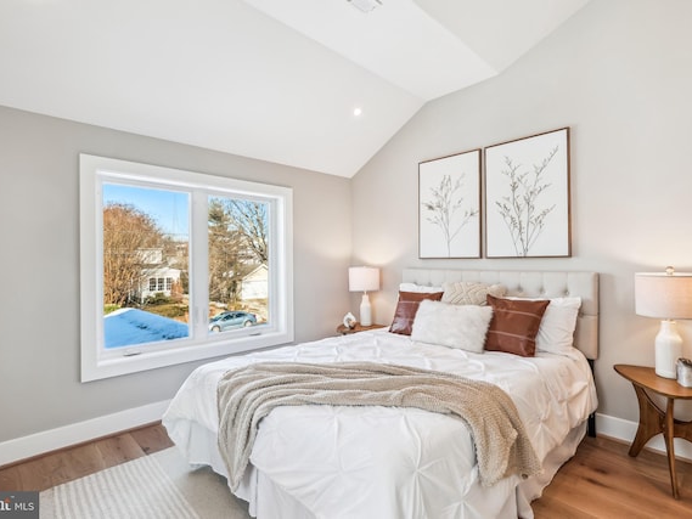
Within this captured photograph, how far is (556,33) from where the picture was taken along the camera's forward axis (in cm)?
291

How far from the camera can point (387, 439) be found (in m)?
1.32

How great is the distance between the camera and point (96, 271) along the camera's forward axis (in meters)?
2.72

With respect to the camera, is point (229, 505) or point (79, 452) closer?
point (229, 505)

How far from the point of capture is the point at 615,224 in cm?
264

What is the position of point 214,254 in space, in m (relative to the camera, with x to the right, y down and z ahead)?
(-1.27, -0.05, 3.52)

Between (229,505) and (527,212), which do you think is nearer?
(229,505)

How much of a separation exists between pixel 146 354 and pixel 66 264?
36.9 inches

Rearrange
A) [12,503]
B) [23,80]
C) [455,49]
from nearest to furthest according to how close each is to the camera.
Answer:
1. [12,503]
2. [23,80]
3. [455,49]

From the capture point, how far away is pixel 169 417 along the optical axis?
2.25m

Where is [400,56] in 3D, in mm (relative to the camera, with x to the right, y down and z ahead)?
(437, -1628, 2934)

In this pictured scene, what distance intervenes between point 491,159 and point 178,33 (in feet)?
8.57

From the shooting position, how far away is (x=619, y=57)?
8.55ft

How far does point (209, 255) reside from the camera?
11.4 feet

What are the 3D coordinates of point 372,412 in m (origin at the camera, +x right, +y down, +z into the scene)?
(0.11, 0.65, 1.54)

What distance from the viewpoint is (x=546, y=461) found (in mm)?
2079

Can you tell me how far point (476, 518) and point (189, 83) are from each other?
3110mm

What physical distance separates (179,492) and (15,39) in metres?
2.76

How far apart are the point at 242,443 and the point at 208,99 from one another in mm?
2495

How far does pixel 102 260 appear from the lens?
279 centimetres

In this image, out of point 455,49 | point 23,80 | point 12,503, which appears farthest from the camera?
point 455,49

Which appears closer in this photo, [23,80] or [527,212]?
[23,80]

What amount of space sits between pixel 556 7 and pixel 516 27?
11.9 inches
